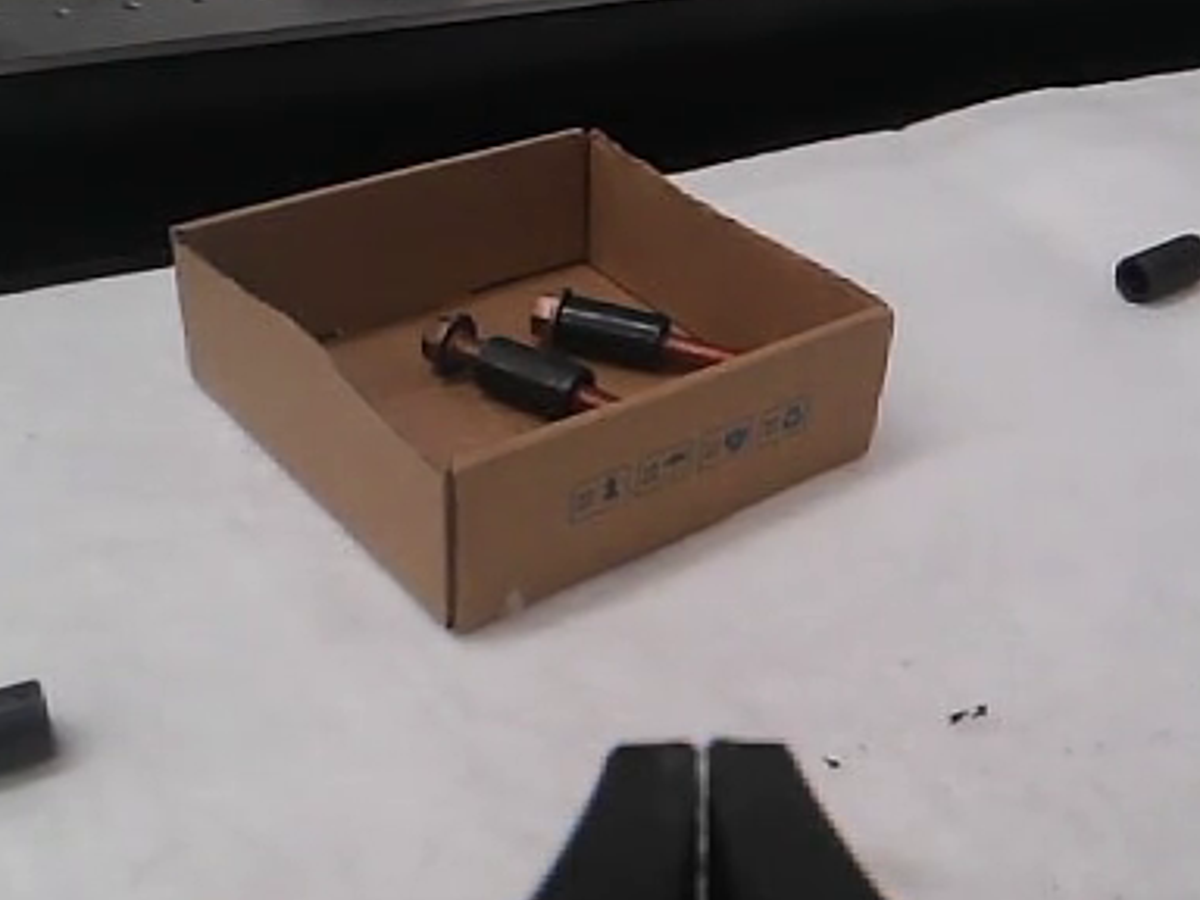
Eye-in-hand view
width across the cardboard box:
17.6 cm
